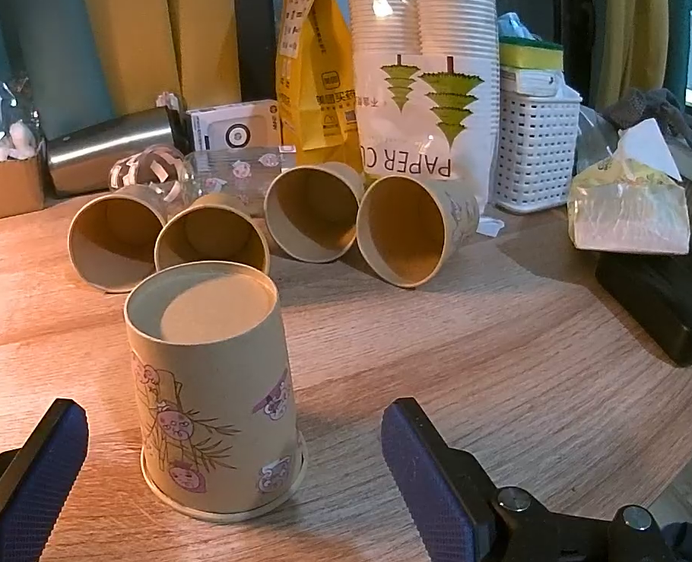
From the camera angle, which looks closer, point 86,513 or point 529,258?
point 86,513

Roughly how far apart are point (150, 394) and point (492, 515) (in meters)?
0.11

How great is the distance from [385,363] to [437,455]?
0.544ft

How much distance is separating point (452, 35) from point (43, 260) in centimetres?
40.2

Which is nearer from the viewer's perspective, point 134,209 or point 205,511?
point 205,511

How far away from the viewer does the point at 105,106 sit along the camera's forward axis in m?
0.49

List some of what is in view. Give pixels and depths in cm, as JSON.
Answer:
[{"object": "white basket", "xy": [538, 144], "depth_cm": 41.2}, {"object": "steel flask", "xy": [110, 147], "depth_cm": 46.3}, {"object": "printed paper cup", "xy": [214, 391], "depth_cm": 14.0}, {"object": "yellow bag", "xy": [311, 77], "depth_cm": 46.4}, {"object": "wooden table", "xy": [468, 357], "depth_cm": 26.3}]

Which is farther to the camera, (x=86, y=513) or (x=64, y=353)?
(x=64, y=353)

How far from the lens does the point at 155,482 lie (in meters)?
0.17

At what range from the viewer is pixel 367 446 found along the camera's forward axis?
20.6cm

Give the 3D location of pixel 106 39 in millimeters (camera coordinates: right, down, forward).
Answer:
(-266, -290, 445)

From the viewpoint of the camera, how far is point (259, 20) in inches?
22.56

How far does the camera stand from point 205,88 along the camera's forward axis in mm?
547

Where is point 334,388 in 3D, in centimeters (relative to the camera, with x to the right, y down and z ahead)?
(-0.5, 5.5, 23.9)

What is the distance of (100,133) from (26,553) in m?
0.51

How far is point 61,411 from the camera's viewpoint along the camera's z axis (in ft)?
0.29

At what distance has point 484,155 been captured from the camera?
39.3 centimetres

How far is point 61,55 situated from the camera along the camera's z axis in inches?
16.76
